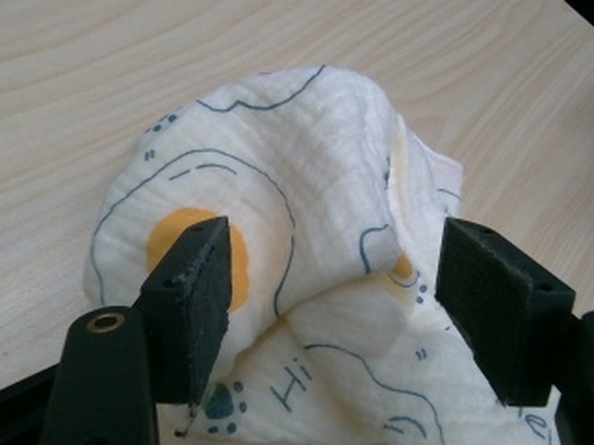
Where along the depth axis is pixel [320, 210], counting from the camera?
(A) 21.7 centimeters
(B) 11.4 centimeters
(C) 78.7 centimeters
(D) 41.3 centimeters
(B) 11.4 centimeters
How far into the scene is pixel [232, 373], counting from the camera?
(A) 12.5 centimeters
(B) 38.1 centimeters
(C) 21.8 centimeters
(A) 12.5 centimeters
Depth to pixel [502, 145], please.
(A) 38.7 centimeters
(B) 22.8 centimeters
(B) 22.8 centimeters
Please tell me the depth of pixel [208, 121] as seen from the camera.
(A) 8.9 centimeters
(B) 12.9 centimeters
(B) 12.9 centimeters
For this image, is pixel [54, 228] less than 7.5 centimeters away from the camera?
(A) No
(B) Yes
(A) No
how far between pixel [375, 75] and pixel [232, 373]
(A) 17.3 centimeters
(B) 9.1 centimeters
(A) 17.3 centimeters
